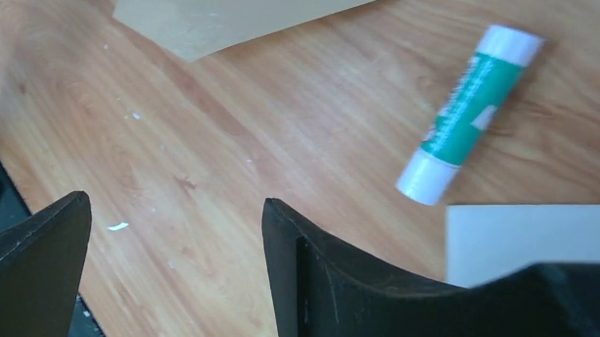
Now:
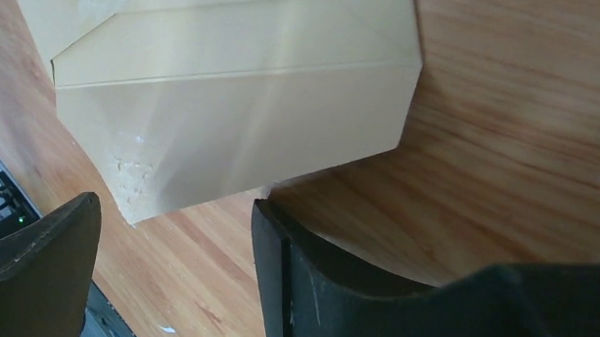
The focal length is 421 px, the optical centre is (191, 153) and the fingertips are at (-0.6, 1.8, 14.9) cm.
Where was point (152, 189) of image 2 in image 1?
[220, 36]
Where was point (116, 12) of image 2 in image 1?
out of view
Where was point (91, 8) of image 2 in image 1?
out of view
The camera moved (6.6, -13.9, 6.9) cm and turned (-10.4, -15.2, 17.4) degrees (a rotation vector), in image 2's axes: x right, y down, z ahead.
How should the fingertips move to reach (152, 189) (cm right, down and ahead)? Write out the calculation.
In image 1: (220, 36)
Lens distortion: small
Without the rotation = (220, 36) rotated by (10.4, 15.2, -17.4) degrees = (288, -81)
Disparity in y = -81 - 189 = -270 px
Pixels from centre = -81 - 153 = -234 px
Depth = (focal length * move down - pixels from centre * move ahead) / disparity = (421 * (-13.9) - (-234) * 6.9) / (-270) = (-5851.9 - (-1614.6)) / (-270) = -4237.3 / (-270) = 15.7 cm
Right of the camera = (x - centre x) * depth / focal length = (152 - 191) * 15.7 / 421 = -1.5 cm
Down from the camera = (y - centre y) * depth / focal length = (189 - 153) * 15.7 / 421 = 1.3 cm
Offset = (right, down, depth) - fingertips = (-1.5, 1.3, 15.7) - (-0.6, 1.8, 14.9) = (-0.9, -0.5, 0.8) cm
Between the fingers? maybe
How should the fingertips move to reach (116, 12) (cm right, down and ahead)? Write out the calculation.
In image 1: out of view, so can't triangulate
Depth by eye ≈ 14.4 cm
Right of the camera = (x - centre x) * depth / focal length = (116 - 191) * 14.4 / 421 = -2.6 cm
Down from the camera = (y - centre y) * depth / focal length = (12 - 153) * 14.4 / 421 = -4.8 cm
Offset = (right, down, depth) - fingertips = (-2.6, -4.8, 14.4) - (-0.6, 1.8, 14.9) = (-2.0, -6.6, -0.5) cm
Between the fingers? no
